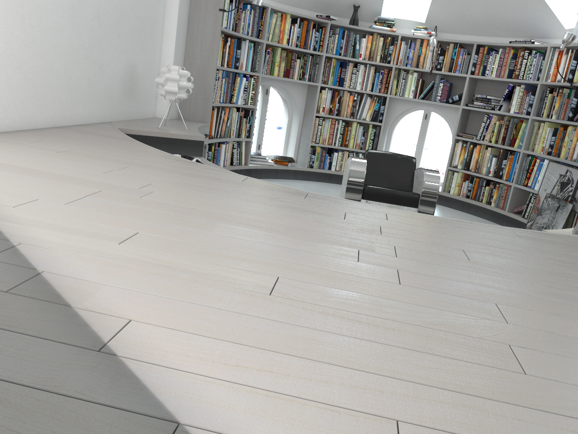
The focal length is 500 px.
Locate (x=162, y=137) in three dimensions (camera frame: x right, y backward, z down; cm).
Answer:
(-101, -398, -52)

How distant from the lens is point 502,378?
3.38ft

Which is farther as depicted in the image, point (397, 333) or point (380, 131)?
point (380, 131)

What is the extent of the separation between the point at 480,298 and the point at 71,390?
112cm

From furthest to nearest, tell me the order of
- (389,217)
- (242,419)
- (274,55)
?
1. (274,55)
2. (389,217)
3. (242,419)

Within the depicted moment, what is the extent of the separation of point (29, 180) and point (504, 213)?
17.2 ft

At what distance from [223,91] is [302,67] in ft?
4.55

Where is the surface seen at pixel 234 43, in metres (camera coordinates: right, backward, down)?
(-0.60, -5.47, -1.73)

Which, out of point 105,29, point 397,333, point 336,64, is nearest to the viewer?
point 397,333

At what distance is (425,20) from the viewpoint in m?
6.46

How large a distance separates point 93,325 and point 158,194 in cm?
111

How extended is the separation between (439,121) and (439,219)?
96.1 ft

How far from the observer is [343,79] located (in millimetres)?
6573

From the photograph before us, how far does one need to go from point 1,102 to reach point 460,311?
8.92ft

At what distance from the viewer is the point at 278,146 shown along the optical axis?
89.7 feet

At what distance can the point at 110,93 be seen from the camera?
13.2 ft

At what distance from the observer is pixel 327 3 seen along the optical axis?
6359 millimetres

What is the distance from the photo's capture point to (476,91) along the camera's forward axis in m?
6.40

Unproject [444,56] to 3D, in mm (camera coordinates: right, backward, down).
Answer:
(1969, -6337, -1844)

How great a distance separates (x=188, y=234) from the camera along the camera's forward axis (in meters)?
1.62

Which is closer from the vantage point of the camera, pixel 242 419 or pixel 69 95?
pixel 242 419

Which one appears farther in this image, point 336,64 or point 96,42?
point 336,64

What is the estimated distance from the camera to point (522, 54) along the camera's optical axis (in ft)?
18.7
